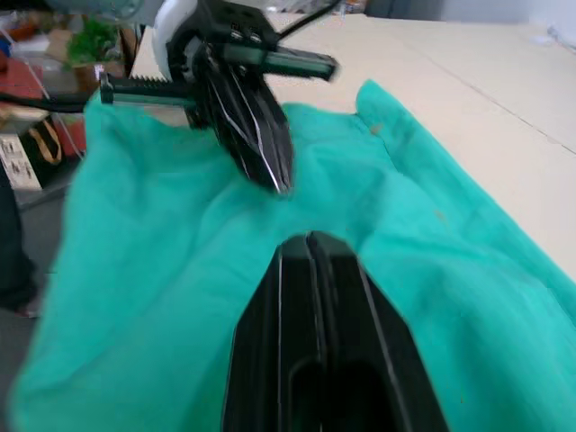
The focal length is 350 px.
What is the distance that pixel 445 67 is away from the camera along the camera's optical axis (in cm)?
45.7

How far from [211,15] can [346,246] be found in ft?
0.45

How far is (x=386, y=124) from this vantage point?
28.0 centimetres

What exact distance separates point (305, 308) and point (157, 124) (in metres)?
0.19

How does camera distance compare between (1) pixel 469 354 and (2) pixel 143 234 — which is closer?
(1) pixel 469 354

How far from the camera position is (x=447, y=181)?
22.3 cm

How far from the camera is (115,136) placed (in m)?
0.20

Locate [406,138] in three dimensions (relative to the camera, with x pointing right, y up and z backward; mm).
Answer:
(87, 56, -262)

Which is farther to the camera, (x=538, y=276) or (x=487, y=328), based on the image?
(x=538, y=276)

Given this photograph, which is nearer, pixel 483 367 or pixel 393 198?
pixel 483 367

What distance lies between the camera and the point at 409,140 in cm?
25.8

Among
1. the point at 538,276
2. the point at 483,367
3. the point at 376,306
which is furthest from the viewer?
the point at 538,276

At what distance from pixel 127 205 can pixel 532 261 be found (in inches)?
7.93

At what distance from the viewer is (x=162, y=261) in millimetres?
154

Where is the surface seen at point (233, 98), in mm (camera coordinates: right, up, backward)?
(-27, 56, -172)

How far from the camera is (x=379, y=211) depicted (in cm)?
17.4

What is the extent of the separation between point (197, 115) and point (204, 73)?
0.04m

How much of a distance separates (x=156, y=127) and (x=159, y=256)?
9.9cm

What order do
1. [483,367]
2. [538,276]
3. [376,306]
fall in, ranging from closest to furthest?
[376,306], [483,367], [538,276]

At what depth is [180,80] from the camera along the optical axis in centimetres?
21.3

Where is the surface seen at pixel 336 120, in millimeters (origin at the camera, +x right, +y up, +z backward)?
(39, 75, -287)

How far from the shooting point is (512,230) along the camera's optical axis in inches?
7.50

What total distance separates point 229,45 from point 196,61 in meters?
0.03
